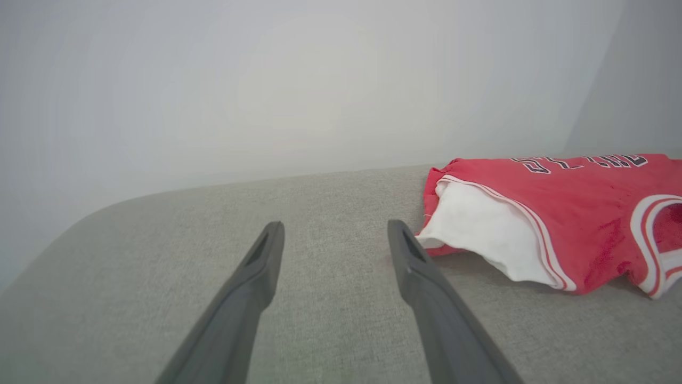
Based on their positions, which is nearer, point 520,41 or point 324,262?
point 324,262

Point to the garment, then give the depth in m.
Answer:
(575, 213), 0.214 m

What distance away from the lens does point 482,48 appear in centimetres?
47.8

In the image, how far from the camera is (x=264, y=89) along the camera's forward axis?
44.7 centimetres

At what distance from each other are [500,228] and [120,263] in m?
0.343

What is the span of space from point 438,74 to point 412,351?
47.4 cm

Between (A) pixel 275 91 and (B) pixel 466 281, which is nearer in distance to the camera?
(B) pixel 466 281

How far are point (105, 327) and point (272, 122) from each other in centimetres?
37.1

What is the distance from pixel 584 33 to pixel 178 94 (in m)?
0.779

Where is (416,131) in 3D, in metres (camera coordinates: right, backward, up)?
(0.161, -0.546, 0.111)

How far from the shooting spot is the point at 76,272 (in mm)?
242

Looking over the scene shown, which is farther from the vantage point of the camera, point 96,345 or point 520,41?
point 520,41

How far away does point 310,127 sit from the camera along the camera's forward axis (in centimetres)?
49.9

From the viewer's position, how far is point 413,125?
0.536 m

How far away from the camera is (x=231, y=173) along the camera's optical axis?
51.6 cm

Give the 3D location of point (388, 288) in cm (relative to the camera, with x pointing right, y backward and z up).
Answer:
(3.6, -19.5, -7.7)

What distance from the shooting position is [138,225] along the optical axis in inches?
11.83

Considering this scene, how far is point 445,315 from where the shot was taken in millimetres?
65
